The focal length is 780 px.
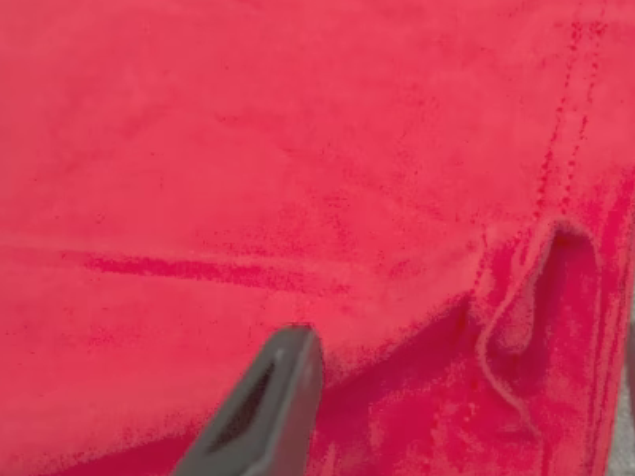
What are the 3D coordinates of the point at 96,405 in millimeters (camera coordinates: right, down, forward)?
(-36, 27, 133)

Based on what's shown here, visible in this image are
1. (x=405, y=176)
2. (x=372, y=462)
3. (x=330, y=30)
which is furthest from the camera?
(x=330, y=30)

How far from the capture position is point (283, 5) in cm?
16.7

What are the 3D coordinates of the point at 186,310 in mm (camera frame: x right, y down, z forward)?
(-22, 12, 140)

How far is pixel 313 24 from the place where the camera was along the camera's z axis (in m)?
0.163

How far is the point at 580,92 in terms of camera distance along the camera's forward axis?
13.9 cm

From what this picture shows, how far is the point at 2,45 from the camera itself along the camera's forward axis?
0.178 metres

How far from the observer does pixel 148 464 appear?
0.420 feet

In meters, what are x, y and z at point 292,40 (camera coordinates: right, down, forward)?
(-0.004, -0.040, 0.162)

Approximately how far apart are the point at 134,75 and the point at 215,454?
0.332 feet

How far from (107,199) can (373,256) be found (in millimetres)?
53

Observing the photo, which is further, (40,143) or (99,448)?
(40,143)

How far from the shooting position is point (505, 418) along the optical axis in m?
0.115

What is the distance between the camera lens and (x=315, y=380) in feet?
0.334

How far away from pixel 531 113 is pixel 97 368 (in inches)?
3.48

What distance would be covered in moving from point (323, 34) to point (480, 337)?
0.074 m

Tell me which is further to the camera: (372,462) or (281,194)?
(281,194)

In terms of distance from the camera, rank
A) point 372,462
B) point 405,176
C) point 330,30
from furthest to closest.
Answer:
point 330,30, point 405,176, point 372,462

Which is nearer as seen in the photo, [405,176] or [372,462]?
[372,462]

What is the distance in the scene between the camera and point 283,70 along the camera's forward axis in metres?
0.159

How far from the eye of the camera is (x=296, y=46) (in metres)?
0.161

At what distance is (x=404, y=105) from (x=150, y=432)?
0.073 metres

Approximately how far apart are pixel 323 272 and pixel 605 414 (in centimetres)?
5.2
